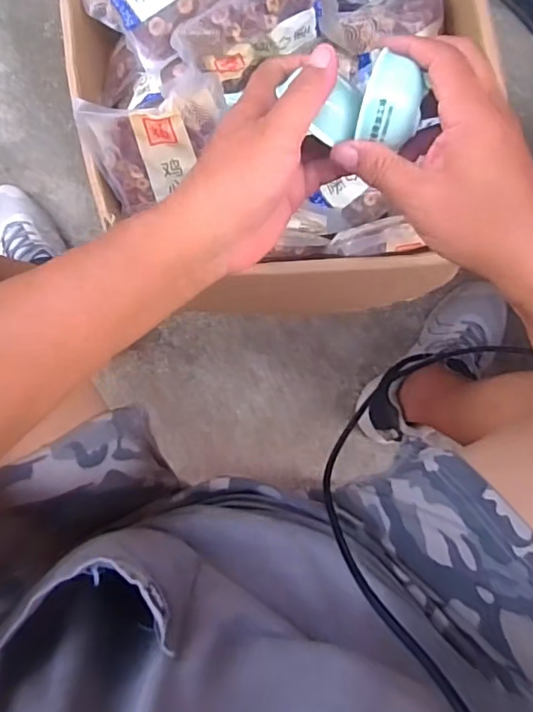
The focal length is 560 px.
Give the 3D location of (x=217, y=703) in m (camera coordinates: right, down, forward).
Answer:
(-0.024, 0.149, 0.285)

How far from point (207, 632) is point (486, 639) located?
23.9 centimetres

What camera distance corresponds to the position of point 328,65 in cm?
29.3

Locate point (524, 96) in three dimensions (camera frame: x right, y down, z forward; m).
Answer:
(0.405, -0.413, 0.840)

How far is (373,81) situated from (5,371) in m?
0.26

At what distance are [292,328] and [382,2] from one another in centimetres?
48.8

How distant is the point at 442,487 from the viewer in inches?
20.32

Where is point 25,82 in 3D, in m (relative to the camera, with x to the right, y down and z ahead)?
(-0.373, -0.421, 0.773)

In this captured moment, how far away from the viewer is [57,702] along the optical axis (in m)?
0.27

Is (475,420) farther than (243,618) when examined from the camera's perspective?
Yes

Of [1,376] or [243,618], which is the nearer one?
[1,376]

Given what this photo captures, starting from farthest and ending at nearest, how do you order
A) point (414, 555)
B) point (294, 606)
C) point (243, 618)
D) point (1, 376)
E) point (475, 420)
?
point (475, 420) > point (414, 555) > point (294, 606) > point (243, 618) > point (1, 376)

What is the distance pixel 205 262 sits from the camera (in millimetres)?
317

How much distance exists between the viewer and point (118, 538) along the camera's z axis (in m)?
0.36

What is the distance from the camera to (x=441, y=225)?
0.31 meters

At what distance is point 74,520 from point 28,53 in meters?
0.70

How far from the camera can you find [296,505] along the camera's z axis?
49.0 centimetres

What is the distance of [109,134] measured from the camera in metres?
0.48

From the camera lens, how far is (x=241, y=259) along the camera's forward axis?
13.01 inches

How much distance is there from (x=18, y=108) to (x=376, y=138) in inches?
27.29

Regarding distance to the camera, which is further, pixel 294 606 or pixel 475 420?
pixel 475 420

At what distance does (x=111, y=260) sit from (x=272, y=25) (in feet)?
1.07

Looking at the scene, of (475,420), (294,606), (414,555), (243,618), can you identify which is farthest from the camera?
(475,420)
